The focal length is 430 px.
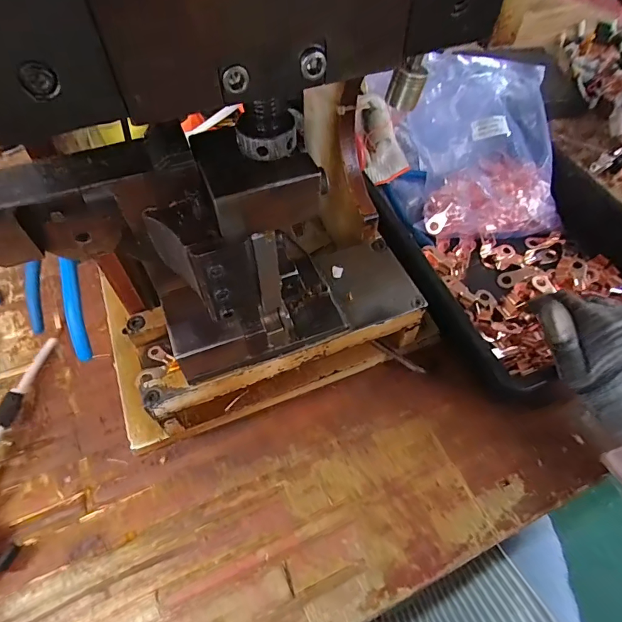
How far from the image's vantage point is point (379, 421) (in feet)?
1.31

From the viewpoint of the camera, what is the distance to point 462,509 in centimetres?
35.5

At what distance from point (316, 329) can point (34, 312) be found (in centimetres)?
22.8

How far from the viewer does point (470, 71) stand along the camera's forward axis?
0.54 meters

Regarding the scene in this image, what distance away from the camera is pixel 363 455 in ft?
1.25

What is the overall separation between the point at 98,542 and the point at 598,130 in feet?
2.72

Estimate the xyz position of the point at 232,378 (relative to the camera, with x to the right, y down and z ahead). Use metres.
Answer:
(-0.062, 0.053, 0.336)

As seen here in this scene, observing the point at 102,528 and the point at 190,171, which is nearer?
the point at 190,171

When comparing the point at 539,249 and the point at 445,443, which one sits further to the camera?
the point at 539,249

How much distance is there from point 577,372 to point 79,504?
0.42m

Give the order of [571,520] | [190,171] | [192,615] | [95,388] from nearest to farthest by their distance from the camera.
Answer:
[190,171] < [192,615] < [95,388] < [571,520]

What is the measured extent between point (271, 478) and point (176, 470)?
82mm

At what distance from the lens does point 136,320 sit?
359 mm

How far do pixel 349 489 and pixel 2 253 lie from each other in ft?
0.99

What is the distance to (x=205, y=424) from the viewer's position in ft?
1.25

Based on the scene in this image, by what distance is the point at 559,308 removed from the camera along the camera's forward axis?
0.33m

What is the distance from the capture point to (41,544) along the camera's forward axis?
0.34 metres

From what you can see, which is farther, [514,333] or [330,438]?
[514,333]

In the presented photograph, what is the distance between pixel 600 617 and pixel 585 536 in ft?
0.54

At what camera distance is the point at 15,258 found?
22.2cm

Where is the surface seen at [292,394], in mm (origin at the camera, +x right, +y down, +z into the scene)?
(-17, 79, 404)

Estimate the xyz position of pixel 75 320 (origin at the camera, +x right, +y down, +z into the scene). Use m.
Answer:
(-0.180, 0.007, 0.327)

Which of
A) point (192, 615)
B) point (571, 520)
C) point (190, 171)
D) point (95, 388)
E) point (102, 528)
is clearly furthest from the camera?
point (571, 520)
